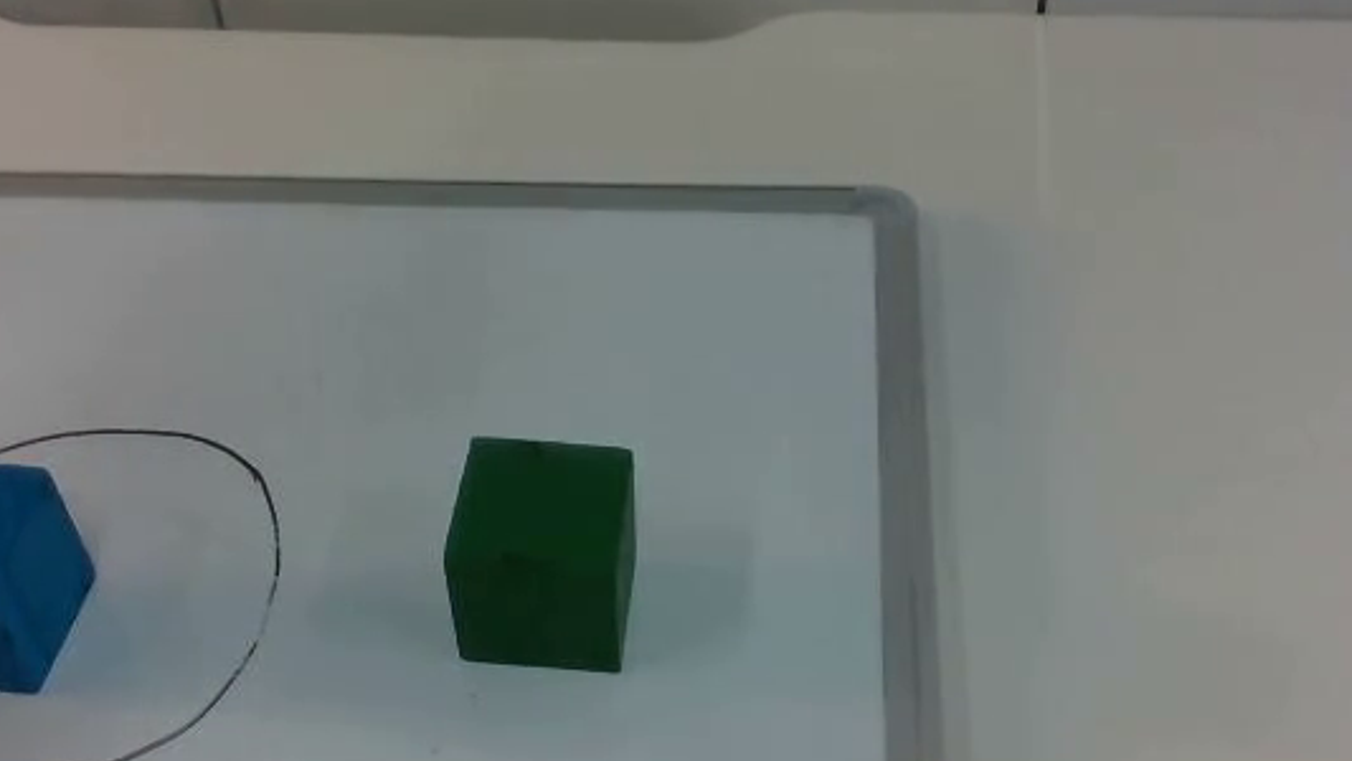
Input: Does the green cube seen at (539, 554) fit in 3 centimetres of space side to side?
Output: nope
